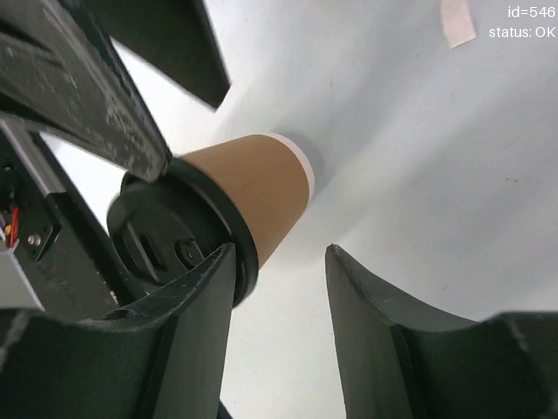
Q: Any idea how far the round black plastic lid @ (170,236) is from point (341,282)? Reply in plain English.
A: The 3D distance between the round black plastic lid @ (170,236) and point (341,282) comes to 7.6 centimeters.
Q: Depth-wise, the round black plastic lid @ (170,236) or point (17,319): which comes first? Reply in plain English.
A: In the comparison between the round black plastic lid @ (170,236) and point (17,319), the closer to the camera is point (17,319).
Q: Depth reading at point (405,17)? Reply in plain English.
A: Point (405,17) lies at roughly 20.0 centimeters from the camera.
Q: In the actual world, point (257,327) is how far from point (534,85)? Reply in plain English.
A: Going straight from point (257,327) to point (534,85) covers 23.9 centimeters.
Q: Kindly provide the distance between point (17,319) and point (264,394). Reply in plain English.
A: From point (17,319) to point (264,394) it is 27.9 centimeters.
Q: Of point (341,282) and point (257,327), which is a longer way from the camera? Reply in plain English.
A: Between point (341,282) and point (257,327), the one lying at greater depth is point (257,327).
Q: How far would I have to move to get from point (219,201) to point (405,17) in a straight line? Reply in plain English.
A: Taking depth into account, point (219,201) and point (405,17) are 15.9 centimeters apart.
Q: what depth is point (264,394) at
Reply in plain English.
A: In this image, the depth of point (264,394) is roughly 27.6 centimeters.
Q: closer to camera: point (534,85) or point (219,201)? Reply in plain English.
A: Comparing point (534,85) with point (219,201), the nearer to the camera is point (219,201).
